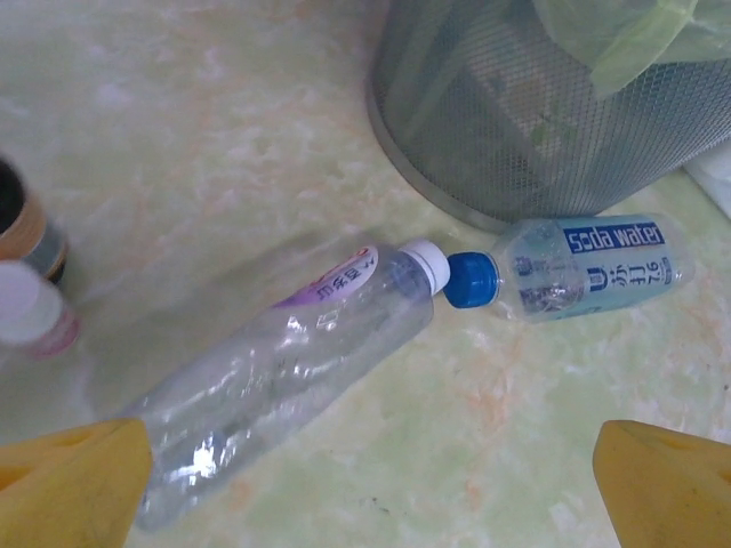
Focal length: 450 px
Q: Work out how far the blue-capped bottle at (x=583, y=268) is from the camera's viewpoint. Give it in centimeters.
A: 25.2cm
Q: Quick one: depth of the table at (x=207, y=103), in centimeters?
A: 29.1cm
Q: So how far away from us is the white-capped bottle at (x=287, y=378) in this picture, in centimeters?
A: 18.6cm
